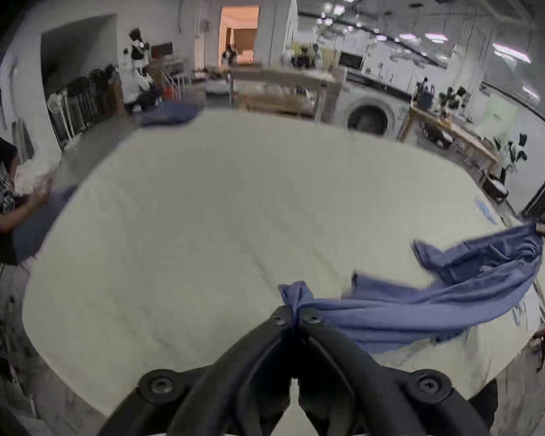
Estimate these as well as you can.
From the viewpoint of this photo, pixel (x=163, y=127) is 67.8 cm away.
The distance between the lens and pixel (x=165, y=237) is 35.9 cm.
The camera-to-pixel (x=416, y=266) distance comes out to 37.1 cm.
